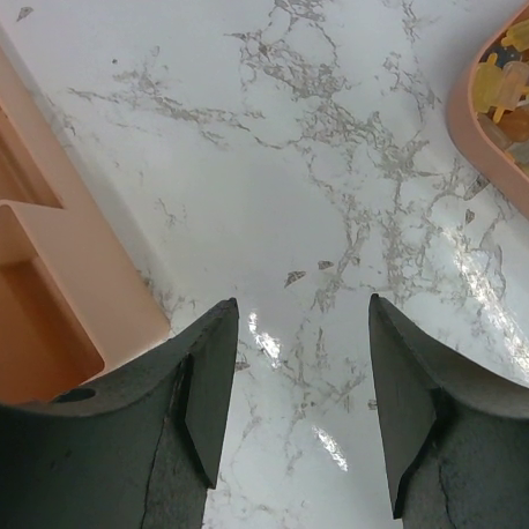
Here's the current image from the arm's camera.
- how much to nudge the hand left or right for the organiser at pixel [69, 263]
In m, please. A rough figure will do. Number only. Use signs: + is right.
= -0.10
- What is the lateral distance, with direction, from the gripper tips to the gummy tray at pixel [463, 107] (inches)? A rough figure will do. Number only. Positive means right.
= 3
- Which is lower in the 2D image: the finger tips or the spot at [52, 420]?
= The spot at [52, 420]
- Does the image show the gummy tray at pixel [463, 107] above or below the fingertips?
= Above
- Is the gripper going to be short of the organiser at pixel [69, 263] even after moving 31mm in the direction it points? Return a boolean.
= True
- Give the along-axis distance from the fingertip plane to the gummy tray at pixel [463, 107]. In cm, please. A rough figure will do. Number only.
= 13
